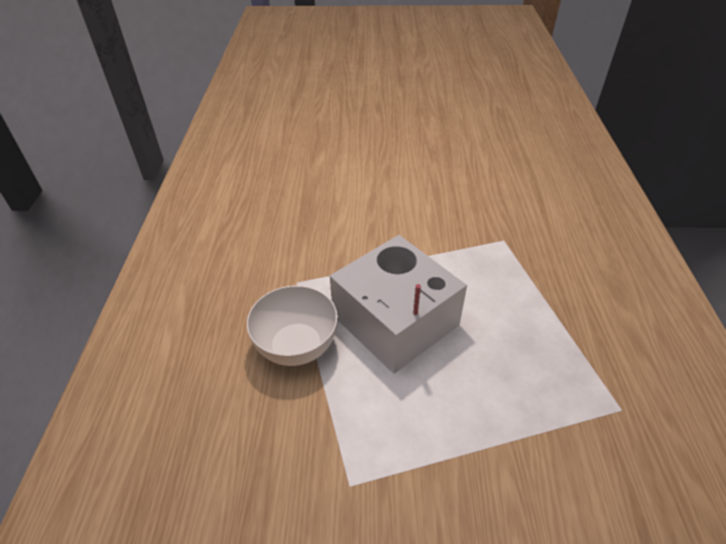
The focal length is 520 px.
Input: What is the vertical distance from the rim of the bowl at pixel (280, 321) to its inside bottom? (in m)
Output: 0.047 m.
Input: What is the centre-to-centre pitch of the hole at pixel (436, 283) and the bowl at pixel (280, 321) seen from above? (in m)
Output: 0.175 m.
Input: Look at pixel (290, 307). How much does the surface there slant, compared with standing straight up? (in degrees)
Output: 32 deg.
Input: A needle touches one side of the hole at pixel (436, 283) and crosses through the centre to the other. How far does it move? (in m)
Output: 0.022 m.
